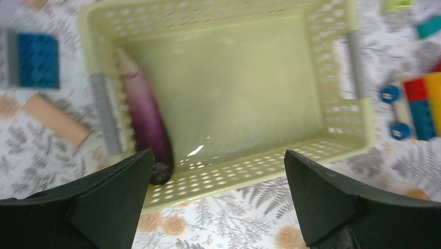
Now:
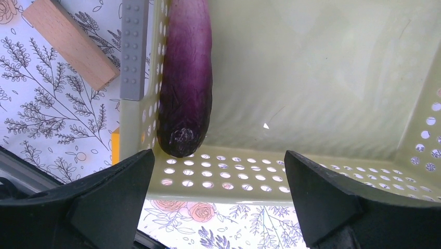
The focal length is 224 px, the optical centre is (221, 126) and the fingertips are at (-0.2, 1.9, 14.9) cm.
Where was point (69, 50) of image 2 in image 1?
[55, 124]
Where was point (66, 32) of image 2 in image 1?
[51, 113]
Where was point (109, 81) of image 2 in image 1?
[85, 138]
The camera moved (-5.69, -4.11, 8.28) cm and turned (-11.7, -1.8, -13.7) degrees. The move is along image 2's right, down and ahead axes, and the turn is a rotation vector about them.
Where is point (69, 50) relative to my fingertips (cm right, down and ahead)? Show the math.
In image 1: (55, 124)
Lens distortion: small
With the camera's turn undone = (55, 124) rotated by (11.7, 1.8, 13.7) degrees = (70, 39)
Disparity in y = 39 − 50 = -11 px
Pixels from centre = 39 − 126 = -87 px
Depth = (focal length × move down − pixels from centre × move ahead) ÷ disparity = (224 × (-4.11) − (-87) × 8.28) ÷ (-11) = (-920.64 − (-720.36)) ÷ (-11) = -200.28 ÷ (-11) = 18.2 cm
Right of the camera ≈ -12.5 cm
Down from the camera ≈ -6.3 cm
Offset = (right, down, depth) − fingertips = (-12.5, -6.3, 18.2) − (-0.2, 1.9, 14.9) = (-12.3, -8.2, 3.3) cm
Between the fingers? no
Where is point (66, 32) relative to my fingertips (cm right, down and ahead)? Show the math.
In image 1: (51, 113)
Lens distortion: small
With the camera's turn undone = (51, 113) rotated by (11.7, 1.8, 13.7) degrees = (67, 26)
Disparity in y = 26 − 32 = -6 px, too small to triangulate
Depth by eye ≈ 17.5 cm
Right of the camera ≈ -12.3 cm
Down from the camera ≈ -7.5 cm
Offset = (right, down, depth) − fingertips = (-12.3, -7.5, 17.5) − (-0.2, 1.9, 14.9) = (-12.1, -9.4, 2.6) cm
Between the fingers? no
